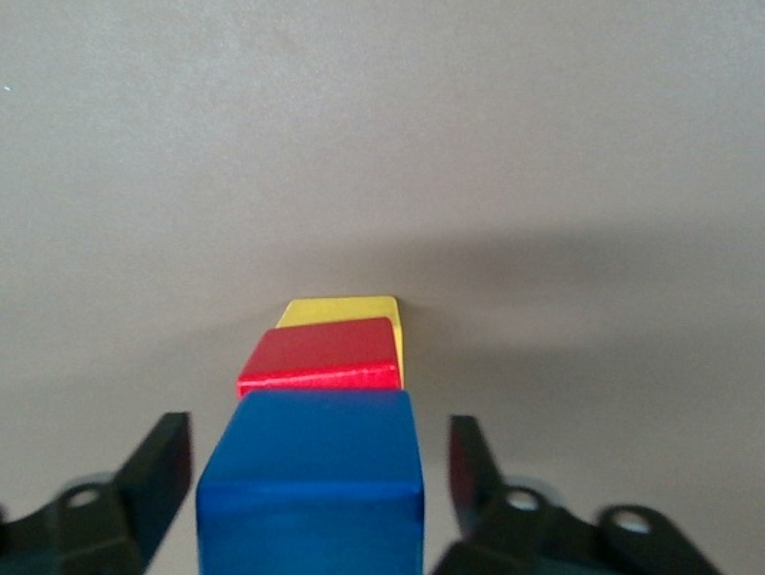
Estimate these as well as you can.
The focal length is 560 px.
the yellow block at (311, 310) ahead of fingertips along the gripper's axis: 3.3 in.
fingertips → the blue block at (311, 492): 1.8 in.
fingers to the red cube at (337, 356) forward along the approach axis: 0.6 in.
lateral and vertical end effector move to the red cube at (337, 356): Right 0.1 in, then up 0.8 in.
